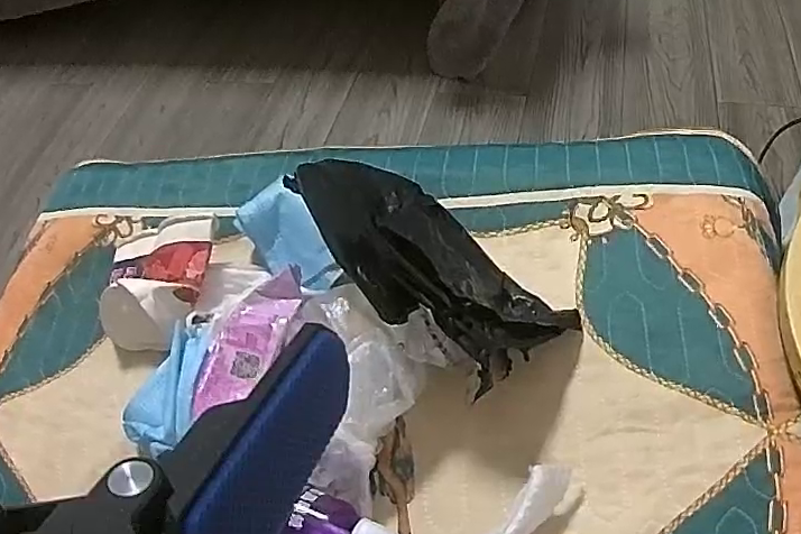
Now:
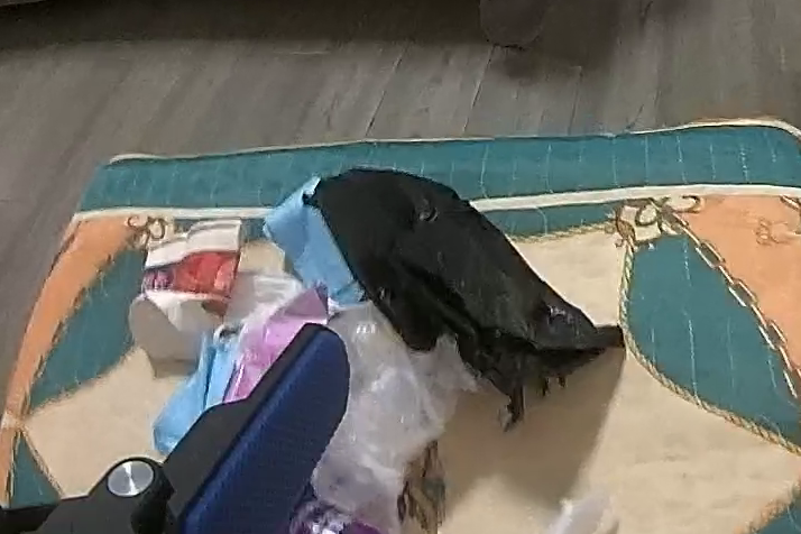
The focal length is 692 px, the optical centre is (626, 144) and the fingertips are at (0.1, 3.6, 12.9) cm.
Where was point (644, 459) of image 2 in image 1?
[605, 433]
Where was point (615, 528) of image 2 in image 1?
[580, 499]
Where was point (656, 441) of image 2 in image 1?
[616, 416]
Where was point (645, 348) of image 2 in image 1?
[602, 331]
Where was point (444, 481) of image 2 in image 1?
[413, 460]
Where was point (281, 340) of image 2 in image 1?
[259, 323]
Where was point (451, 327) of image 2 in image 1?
[425, 298]
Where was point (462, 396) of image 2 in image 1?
[432, 371]
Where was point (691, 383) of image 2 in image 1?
[647, 361]
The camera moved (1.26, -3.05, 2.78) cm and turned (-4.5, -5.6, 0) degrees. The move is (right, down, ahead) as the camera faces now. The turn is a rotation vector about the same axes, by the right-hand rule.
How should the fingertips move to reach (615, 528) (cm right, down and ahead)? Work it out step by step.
Same point in image 1: (580, 499)
Lens distortion: too large to triangulate
Estimated depth ~ 27.0 cm
Right of the camera ~ -0.5 cm
Down from the camera ~ 16.9 cm
From the fingertips = (right, down, depth) - fingertips = (-0.5, 16.9, 27.0) - (0.1, 3.6, 12.9) = (-0.6, 13.3, 14.1) cm
If I closed now, would that point be between the fingertips? no
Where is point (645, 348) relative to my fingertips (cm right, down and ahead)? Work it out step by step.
Same point in image 1: (602, 331)
Lens distortion: small
Without the rotation = (602, 331) rotated by (4.5, 5.6, 0) degrees = (670, 274)
Shift in y = 274 - 348 = -74 px
Pixels from centre = 274 - 144 = 130 px
Depth = (focal length * move down - pixels from centre * move ahead) / shift = (692 * (-3.05) - 130 * 2.78) / (-74) = (-2110.6 - 361.4) / (-74) = -2472 / (-74) = 33.4 cm
Right of the camera ~ 1.0 cm
Down from the camera ~ 10.2 cm
From the fingertips = (right, down, depth) - fingertips = (1.0, 10.2, 33.4) - (0.1, 3.6, 12.9) = (0.9, 6.6, 20.5) cm
If I closed now, would that point be between the fingertips? no
